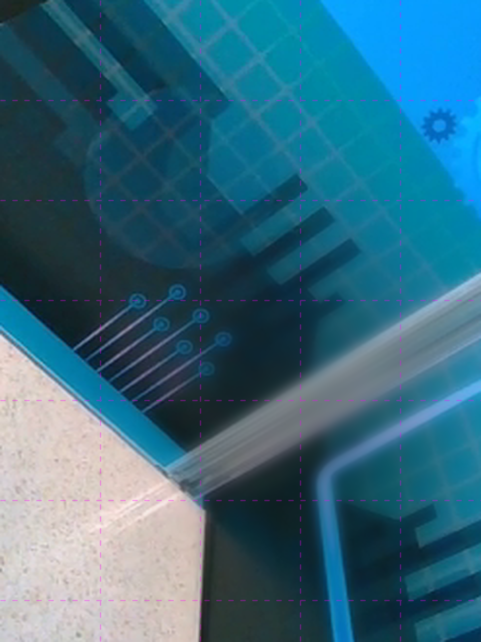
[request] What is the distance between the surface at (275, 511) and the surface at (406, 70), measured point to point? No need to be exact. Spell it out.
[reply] Four hundred forty-one millimetres.
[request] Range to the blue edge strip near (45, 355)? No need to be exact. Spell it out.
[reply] Seven hundred seventy-four millimetres.
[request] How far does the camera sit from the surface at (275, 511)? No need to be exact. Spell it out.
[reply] Seven hundred eighty-nine millimetres.
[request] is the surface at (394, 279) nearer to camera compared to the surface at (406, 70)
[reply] No.
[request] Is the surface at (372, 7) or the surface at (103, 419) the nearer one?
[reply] The surface at (372, 7).
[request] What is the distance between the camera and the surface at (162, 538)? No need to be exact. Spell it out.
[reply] Seven hundred fifty-four millimetres.
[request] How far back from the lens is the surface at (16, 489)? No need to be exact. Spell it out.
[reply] Six hundred twenty millimetres.
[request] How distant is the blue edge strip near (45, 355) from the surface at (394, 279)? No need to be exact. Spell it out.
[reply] Three hundred sixty-one millimetres.
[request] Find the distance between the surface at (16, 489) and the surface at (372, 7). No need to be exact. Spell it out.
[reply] Four hundred ninety-seven millimetres.
